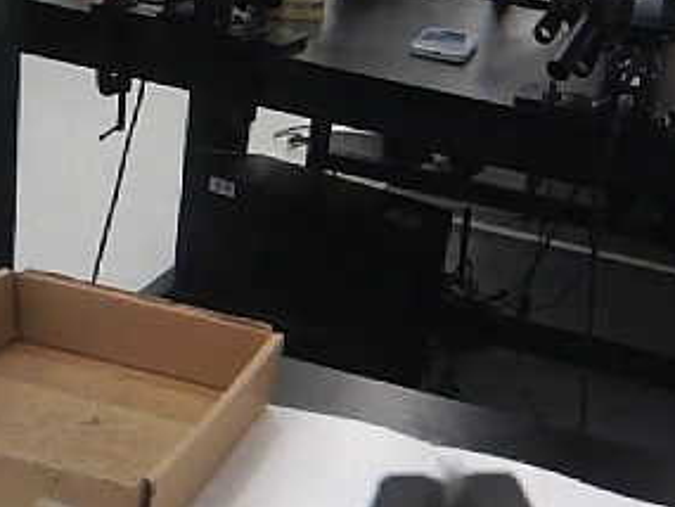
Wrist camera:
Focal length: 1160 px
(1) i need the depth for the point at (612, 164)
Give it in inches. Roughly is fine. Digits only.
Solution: 52
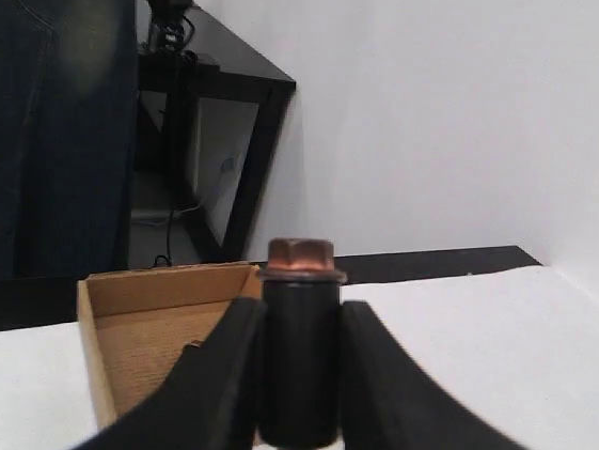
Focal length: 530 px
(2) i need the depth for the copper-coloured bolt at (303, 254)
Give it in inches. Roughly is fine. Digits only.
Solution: 4
